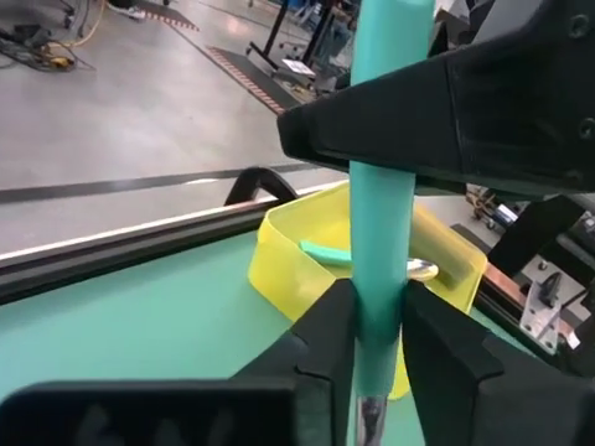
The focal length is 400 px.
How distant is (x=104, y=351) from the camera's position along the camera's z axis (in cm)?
25.8

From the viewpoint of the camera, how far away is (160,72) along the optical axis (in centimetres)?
298.7

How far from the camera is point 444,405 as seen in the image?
0.07 m

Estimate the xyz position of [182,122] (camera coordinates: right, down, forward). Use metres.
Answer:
(-0.686, -0.612, 2.525)

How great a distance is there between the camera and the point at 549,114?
9.4 cm

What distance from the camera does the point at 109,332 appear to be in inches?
10.58

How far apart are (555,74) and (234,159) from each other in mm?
2400

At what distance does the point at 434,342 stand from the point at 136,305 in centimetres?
26.2

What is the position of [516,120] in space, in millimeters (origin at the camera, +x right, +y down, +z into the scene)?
(55, -26, 95)

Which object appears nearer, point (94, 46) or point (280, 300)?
point (280, 300)

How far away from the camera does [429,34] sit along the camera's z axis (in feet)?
0.29

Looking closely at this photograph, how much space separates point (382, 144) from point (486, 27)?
0.163 feet

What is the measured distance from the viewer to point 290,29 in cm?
462.0

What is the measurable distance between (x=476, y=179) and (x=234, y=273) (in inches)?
11.18

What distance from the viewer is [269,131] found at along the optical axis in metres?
2.98

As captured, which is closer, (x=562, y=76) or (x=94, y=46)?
(x=562, y=76)

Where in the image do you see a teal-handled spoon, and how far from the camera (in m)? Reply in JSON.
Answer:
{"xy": [377, 236], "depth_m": 0.096}

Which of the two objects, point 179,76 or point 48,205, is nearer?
point 48,205
